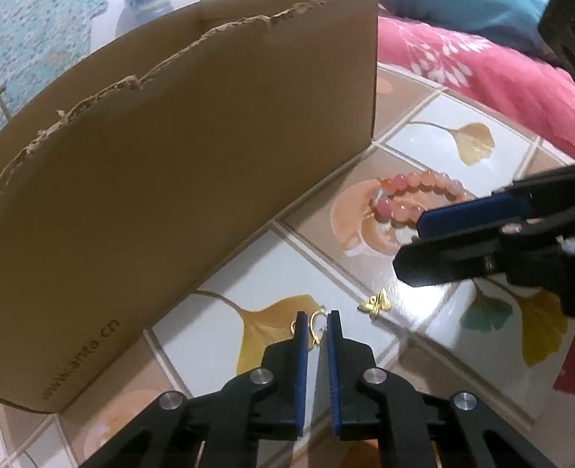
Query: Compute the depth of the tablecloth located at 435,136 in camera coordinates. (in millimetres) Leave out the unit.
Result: 192
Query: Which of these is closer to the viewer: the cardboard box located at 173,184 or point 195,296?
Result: cardboard box located at 173,184
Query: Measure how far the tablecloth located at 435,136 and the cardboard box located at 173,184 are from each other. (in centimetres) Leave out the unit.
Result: 18.4
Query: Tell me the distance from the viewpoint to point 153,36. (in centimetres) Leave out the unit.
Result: 22.3
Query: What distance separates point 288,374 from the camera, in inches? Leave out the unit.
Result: 3.2
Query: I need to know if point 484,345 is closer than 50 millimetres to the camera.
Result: no
